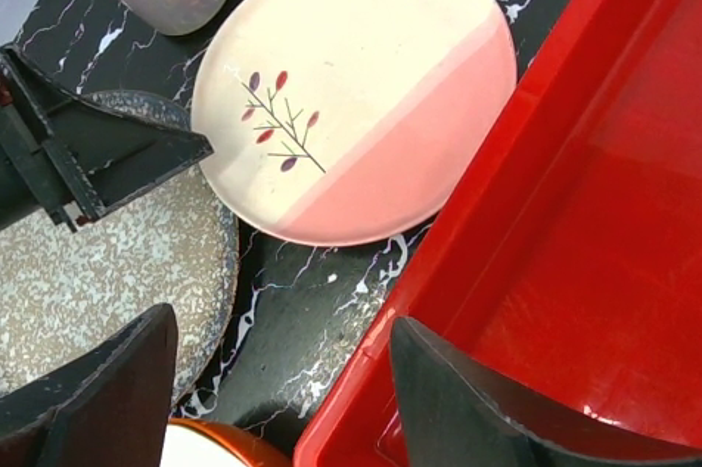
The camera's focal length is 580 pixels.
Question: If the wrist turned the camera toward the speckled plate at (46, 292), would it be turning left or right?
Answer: left

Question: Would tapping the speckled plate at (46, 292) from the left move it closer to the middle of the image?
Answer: yes

